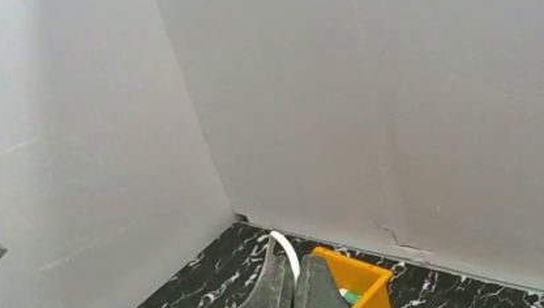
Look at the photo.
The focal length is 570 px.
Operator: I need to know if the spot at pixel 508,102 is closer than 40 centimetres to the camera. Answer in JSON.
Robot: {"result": false}
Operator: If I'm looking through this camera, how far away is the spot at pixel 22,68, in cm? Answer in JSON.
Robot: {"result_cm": 84.0}
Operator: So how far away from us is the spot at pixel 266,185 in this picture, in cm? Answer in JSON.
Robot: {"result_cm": 106.2}
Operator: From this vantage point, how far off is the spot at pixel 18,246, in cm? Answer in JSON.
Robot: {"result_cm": 85.6}
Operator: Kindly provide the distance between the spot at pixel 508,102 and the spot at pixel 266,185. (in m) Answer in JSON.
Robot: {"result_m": 0.499}
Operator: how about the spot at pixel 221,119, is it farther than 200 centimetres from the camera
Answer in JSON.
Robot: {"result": false}
